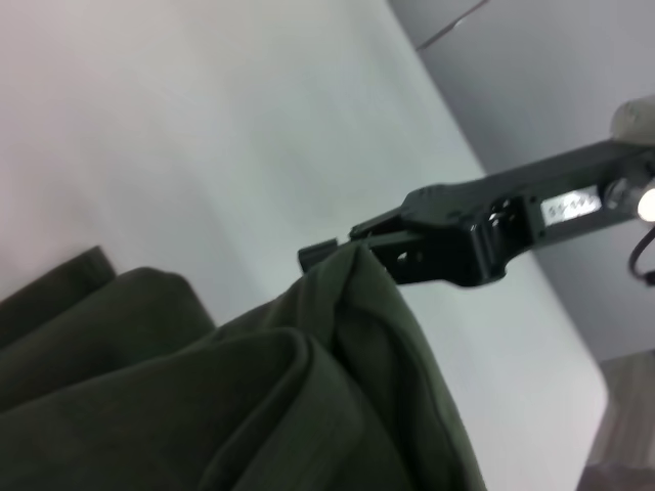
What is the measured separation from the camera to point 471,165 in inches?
22.65

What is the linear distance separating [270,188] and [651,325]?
432 mm

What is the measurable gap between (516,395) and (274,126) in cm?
28.1

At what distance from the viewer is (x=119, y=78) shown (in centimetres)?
34.0

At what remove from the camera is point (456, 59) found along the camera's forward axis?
1.980 ft

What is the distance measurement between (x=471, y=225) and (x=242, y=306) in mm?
160

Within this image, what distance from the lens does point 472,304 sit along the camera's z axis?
1.629 ft

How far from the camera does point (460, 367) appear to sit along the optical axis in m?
0.456

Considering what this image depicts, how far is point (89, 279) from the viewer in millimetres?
286

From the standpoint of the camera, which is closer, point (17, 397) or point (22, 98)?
point (17, 397)

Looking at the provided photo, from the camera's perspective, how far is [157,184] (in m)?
0.332

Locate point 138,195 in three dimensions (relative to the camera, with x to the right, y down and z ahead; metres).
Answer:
(-0.094, -0.028, 0.323)

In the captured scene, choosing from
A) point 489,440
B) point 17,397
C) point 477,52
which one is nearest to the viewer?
point 17,397

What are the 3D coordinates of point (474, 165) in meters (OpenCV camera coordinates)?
(0.142, -0.078, 0.578)

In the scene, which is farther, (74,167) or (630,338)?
(630,338)

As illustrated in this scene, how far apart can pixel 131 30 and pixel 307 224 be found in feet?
0.502

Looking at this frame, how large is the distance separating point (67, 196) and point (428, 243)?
0.567 ft

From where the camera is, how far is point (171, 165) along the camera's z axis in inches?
13.51

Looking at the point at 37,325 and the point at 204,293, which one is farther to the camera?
the point at 204,293

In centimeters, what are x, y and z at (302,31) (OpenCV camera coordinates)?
(-1.4, -16.4, 46.9)

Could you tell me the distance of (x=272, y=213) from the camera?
1.256ft

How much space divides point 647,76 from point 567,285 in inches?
8.38

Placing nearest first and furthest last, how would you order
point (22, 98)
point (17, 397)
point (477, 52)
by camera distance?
point (17, 397)
point (22, 98)
point (477, 52)
